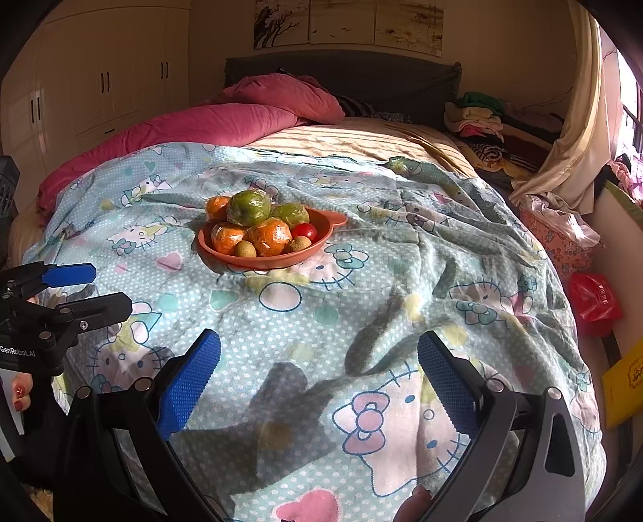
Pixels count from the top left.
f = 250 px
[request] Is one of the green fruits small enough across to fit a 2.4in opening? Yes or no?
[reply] Yes
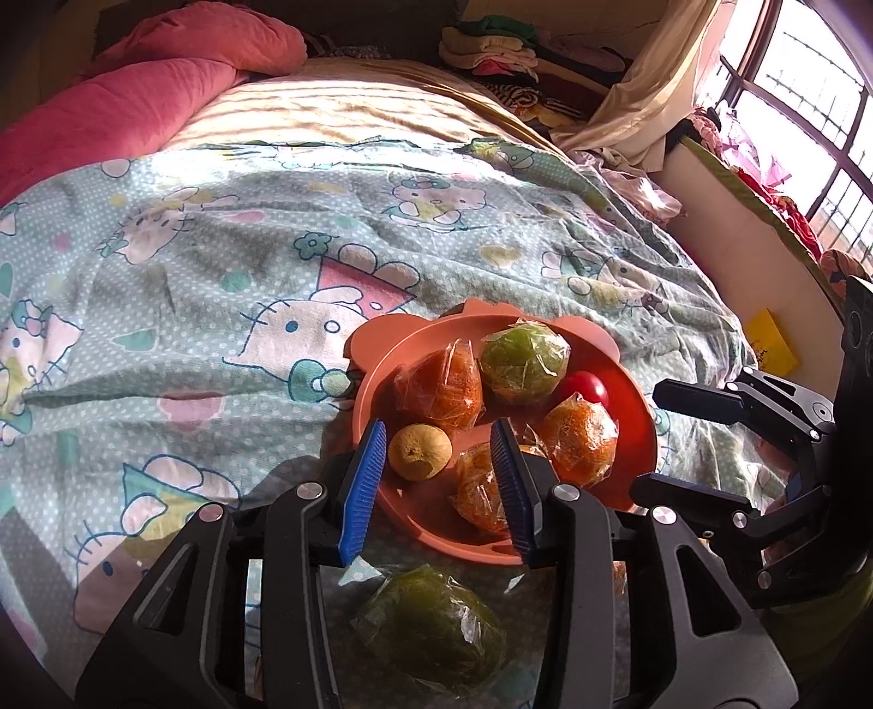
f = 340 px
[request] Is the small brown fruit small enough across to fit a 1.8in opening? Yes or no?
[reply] Yes
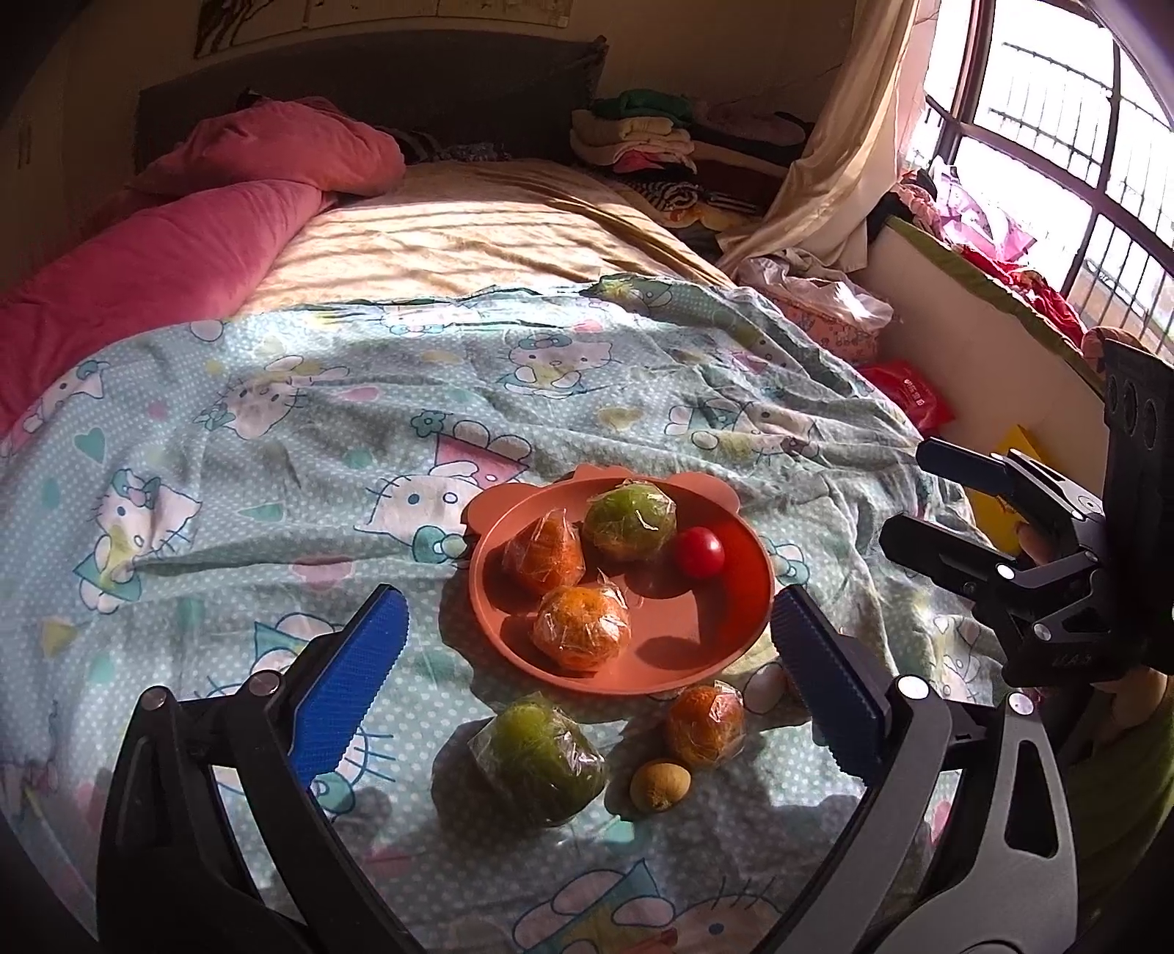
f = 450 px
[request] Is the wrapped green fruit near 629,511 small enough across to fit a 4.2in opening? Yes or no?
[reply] Yes
